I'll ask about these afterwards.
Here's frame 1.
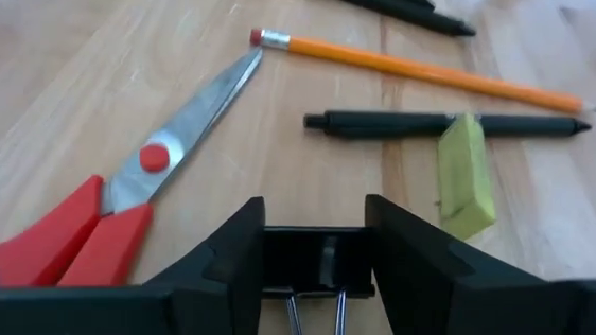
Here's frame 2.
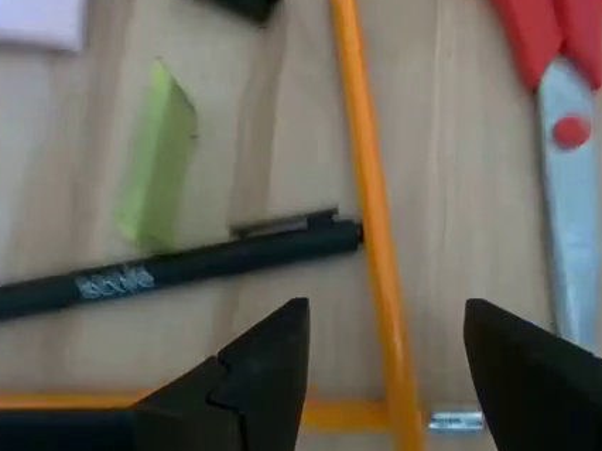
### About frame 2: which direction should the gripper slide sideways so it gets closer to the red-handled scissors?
Right

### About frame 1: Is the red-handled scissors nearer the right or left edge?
Left

